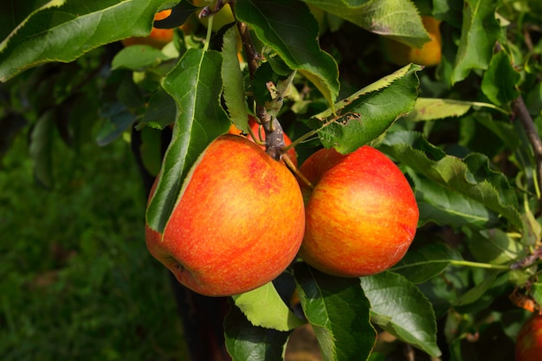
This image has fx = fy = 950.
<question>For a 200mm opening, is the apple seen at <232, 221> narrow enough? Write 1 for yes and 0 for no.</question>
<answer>1</answer>
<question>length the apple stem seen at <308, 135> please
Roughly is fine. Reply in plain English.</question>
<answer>Measured along its longest side, the apple stem seen at <308, 135> is about 33mm.</answer>
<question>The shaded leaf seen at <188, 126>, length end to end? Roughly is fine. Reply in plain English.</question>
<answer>Taking its longest dimension, the shaded leaf seen at <188, 126> measures about 90mm.</answer>
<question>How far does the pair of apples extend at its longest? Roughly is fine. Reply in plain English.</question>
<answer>At full length, the pair of apples measures close to 138mm.</answer>
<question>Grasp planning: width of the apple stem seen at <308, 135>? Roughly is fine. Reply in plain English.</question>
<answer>The breadth of the apple stem seen at <308, 135> is about 3mm.</answer>
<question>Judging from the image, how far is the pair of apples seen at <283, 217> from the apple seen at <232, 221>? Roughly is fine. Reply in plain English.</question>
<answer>Taking depth into account, the pair of apples seen at <283, 217> and the apple seen at <232, 221> are 27mm apart.</answer>
